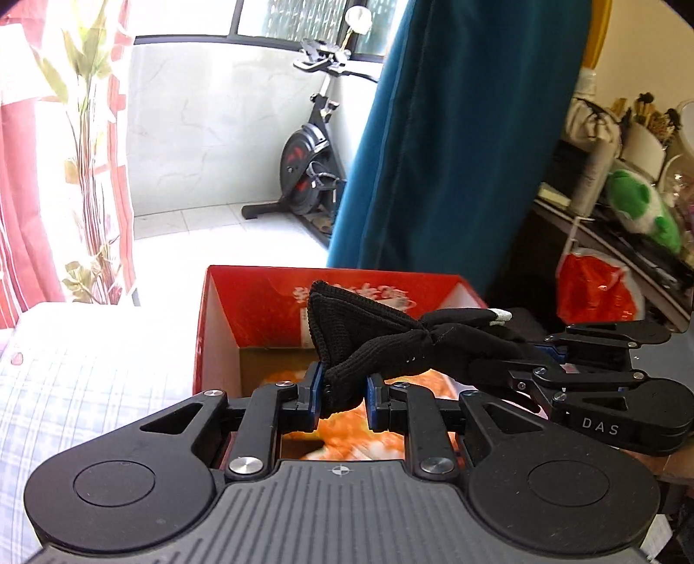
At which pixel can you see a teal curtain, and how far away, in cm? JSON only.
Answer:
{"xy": [456, 152], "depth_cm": 39.0}

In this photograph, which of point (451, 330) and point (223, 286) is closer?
point (451, 330)

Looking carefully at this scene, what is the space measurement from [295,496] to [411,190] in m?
0.421

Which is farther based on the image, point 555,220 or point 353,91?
point 353,91

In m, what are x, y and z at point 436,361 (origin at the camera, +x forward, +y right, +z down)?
(0.176, 0.053, 0.038)

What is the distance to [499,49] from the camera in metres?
0.289

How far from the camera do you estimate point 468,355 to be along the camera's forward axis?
7.11 inches

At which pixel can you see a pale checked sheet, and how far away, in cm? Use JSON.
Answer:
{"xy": [87, 382], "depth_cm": 28.1}

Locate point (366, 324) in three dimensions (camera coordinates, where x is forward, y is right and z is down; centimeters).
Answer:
(15.9, 1.2, 1.5)

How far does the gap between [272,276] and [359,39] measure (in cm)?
201.3

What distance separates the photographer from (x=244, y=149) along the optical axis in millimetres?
1726

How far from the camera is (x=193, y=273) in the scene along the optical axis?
1300 millimetres

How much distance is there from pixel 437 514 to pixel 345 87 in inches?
65.66

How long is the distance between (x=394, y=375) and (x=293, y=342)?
244 millimetres

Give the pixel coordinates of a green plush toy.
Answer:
(642,204)

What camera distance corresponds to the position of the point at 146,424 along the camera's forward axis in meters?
0.071

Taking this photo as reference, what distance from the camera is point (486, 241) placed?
0.478m

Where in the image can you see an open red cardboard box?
(217, 330)

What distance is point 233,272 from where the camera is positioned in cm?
30.9

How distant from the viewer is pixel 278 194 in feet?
6.553

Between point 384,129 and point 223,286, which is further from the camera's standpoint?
point 384,129

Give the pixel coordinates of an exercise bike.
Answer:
[312, 165]
